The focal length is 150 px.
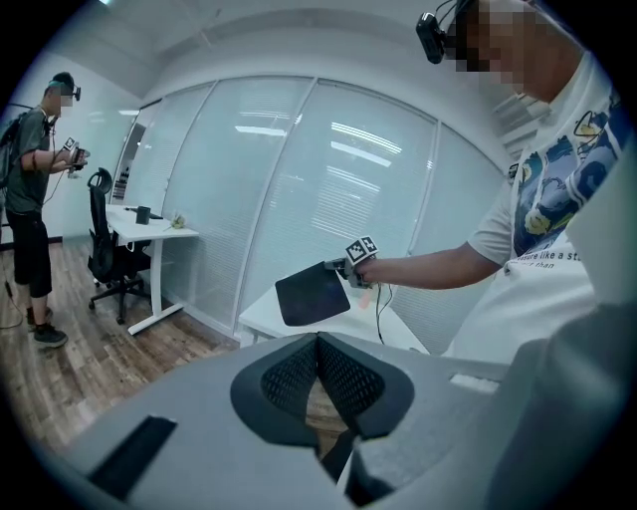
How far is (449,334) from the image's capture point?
1.076 metres

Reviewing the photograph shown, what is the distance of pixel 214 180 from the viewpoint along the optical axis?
103.7 centimetres

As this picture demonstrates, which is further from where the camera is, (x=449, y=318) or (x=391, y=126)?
(x=449, y=318)

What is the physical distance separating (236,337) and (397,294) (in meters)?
1.466

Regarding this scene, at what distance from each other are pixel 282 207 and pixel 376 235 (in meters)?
0.716

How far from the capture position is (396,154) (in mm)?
963

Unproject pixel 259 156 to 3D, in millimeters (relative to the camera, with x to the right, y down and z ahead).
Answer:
(-460, -756, 997)

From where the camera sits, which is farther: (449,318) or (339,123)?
(449,318)

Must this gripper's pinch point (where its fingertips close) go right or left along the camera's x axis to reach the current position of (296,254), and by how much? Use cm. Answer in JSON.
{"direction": "left", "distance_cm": 17.4}

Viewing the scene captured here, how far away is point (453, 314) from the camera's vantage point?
1.056 meters

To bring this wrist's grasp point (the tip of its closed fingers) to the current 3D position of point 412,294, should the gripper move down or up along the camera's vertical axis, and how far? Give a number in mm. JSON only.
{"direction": "down", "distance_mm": 264}

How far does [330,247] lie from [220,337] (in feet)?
4.274

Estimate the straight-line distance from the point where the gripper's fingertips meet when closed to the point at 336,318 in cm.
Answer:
63.7

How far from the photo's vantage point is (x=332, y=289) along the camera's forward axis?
0.557 meters

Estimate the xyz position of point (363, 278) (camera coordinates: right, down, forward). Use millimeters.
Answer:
(147, 78, 477)

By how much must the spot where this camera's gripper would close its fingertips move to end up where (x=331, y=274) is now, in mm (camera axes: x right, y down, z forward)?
(41, 21, 450)

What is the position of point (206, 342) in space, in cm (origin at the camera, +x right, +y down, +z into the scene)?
(-98.3, 76.8, 102.3)

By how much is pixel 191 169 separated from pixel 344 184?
1.395 meters

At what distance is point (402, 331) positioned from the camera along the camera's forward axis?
725 millimetres

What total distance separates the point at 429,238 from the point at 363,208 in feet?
1.905

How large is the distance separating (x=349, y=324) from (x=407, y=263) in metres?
0.411

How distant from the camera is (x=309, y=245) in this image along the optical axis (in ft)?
3.520

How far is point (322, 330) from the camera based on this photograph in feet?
1.823

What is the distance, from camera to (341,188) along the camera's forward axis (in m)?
1.015
